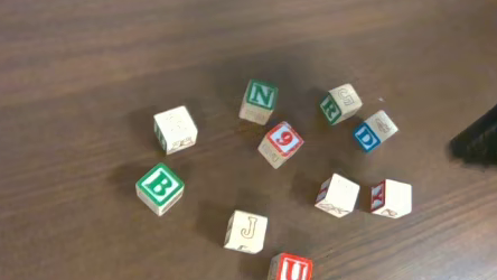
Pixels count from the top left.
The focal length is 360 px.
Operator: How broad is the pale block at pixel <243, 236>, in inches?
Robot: 1.3 inches
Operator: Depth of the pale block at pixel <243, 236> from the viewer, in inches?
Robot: 12.5 inches
